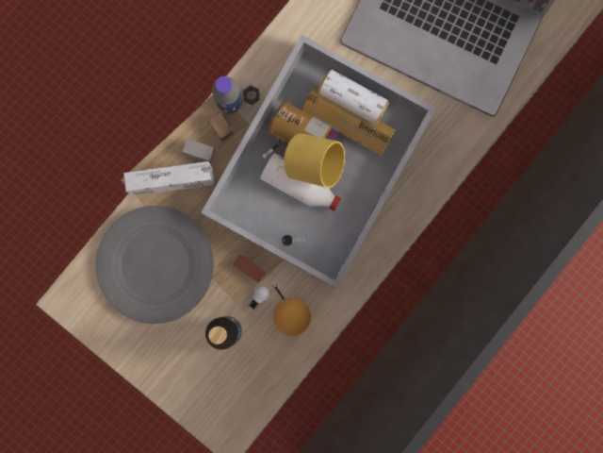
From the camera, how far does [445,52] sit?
1.953 meters

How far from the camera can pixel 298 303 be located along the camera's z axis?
1.868 m

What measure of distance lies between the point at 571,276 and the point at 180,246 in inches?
50.05

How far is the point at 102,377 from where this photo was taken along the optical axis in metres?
2.678

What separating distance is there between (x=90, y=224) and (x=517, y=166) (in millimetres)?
1214

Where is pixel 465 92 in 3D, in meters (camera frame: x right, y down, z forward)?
(0.332, -0.269, 1.947)

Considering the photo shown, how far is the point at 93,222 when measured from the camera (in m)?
2.710

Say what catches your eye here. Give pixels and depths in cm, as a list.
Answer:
- block [199,150]: 191.2 cm
- bulb [259,296]: 189.9 cm

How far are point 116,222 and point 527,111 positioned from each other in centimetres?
134.0

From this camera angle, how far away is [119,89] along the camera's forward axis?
2739 millimetres

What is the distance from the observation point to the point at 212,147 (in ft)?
6.274

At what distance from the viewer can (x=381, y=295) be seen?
106.28 inches

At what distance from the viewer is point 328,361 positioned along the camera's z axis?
2.685 metres

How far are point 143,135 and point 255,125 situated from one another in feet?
3.046

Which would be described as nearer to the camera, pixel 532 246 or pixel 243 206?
pixel 532 246

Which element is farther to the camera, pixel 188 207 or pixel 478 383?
pixel 478 383

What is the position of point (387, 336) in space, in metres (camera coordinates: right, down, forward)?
(0.240, 0.306, 2.691)

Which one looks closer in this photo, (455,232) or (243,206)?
(243,206)
